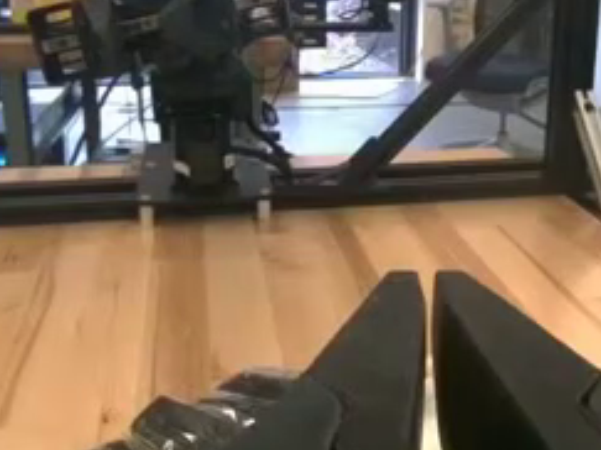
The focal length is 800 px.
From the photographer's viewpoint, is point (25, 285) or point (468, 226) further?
point (468, 226)

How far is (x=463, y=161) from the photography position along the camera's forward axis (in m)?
0.85

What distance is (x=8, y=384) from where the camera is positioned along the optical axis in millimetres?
497

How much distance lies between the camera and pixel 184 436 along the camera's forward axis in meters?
0.43

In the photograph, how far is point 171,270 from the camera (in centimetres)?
65.1

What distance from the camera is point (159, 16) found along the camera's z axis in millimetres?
574

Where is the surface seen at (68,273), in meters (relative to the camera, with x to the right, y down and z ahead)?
(-0.182, 0.037, 0.651)

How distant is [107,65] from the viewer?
22.50 inches

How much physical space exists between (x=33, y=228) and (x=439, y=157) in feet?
1.40

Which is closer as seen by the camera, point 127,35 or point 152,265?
point 127,35

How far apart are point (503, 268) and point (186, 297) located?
0.25 m

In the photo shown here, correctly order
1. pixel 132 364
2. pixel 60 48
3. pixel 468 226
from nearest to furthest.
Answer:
pixel 132 364
pixel 60 48
pixel 468 226

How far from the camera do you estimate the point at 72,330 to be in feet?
1.84

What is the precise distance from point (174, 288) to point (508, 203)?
1.149ft

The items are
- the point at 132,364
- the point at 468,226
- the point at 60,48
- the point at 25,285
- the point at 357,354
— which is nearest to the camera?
the point at 357,354

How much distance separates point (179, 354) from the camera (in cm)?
52.6

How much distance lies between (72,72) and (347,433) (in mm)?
557

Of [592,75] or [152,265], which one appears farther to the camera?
[592,75]

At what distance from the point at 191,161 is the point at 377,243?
0.19 m

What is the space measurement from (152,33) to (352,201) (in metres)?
0.29

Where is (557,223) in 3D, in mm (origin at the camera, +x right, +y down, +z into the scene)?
(242, -1, 737)

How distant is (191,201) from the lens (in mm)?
756

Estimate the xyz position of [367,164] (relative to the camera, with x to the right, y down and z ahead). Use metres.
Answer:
(0.067, -0.061, 0.786)
